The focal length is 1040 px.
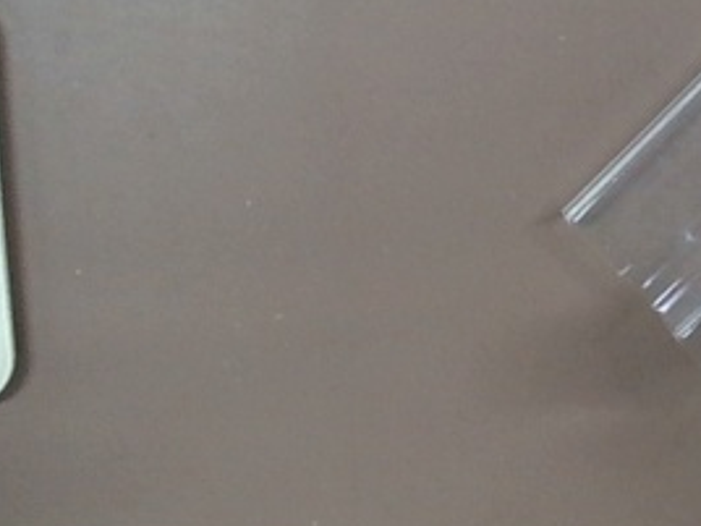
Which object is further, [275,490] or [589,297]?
[275,490]

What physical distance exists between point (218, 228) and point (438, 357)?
0.152m

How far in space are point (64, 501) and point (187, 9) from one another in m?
0.313

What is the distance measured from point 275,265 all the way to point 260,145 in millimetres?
72

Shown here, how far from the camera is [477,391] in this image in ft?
2.050

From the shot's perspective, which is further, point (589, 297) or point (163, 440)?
point (163, 440)

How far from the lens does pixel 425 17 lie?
23.19 inches

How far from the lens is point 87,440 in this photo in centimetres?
67.2

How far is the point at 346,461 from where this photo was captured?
0.648 m

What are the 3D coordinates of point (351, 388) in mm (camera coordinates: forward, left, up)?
(638, -2, -76)

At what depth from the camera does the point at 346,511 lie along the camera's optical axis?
0.654 metres

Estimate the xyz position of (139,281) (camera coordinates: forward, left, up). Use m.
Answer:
(0.646, 0.125, -0.010)

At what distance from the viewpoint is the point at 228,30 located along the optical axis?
1.997 ft

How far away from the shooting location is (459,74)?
1.944 ft

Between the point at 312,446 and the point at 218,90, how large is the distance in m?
0.222

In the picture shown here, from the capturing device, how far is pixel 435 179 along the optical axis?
23.87 inches

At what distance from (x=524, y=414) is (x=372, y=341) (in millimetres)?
102

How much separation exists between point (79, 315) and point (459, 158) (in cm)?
24.9

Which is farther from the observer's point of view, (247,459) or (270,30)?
(247,459)

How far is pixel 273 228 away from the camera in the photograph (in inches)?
24.68

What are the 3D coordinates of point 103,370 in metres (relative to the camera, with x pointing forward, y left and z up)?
(0.661, 0.148, -0.065)
